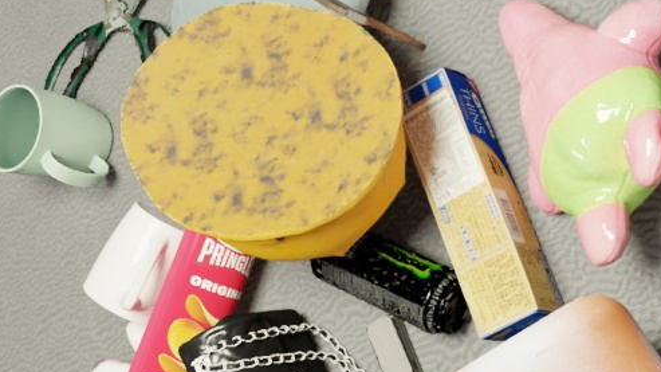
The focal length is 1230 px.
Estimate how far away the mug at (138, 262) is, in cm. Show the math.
Opposite edges: (156, 215), (108, 311)
Real size: about 9.5 cm
Size in the image = sqrt((156 - 108)^2 + (311 - 215)^2) = 107 px
Distance = focal length * real size / size in the image = 1230 * 9.5 / 107 = 109.2 cm
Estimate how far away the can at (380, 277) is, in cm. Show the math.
Opposite edges: (315, 258), (458, 330)
Real size: about 12.8 cm
Size in the image = sqrt((458 - 315)^2 + (330 - 258)^2) = 160 px
Distance = focal length * real size / size in the image = 1230 * 12.8 / 160 = 98.4 cm
